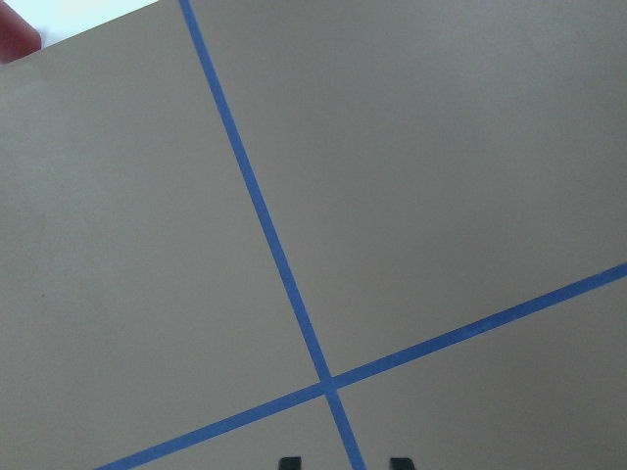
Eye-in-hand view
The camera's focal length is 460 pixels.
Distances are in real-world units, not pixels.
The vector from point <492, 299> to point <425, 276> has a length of 56 mm.
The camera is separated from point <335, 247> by 391 mm.
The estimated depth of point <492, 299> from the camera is 371 mm.
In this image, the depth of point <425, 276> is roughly 379 mm.
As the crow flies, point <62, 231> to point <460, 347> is 365 mm.
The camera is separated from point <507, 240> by 378 mm.
